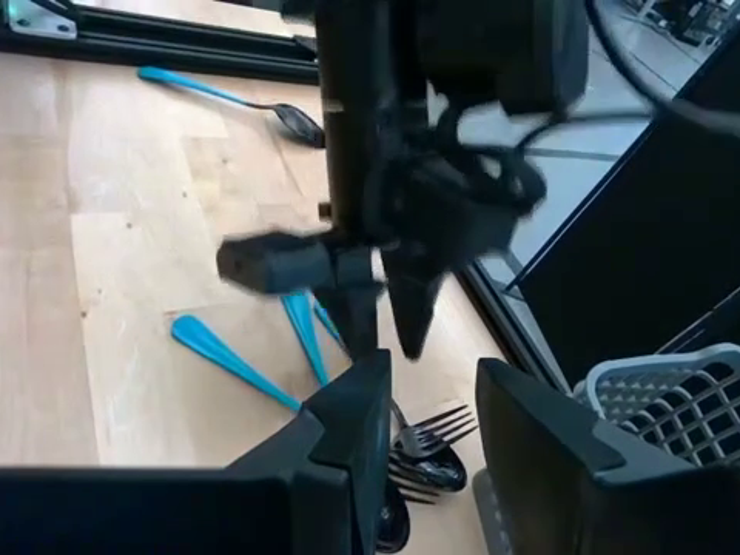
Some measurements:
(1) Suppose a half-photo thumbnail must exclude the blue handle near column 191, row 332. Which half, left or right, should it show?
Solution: right
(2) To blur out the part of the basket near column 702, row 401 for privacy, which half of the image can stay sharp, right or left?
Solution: left
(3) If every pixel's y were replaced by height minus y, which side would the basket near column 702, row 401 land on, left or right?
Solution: right
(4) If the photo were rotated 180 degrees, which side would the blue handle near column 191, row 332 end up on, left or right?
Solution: right
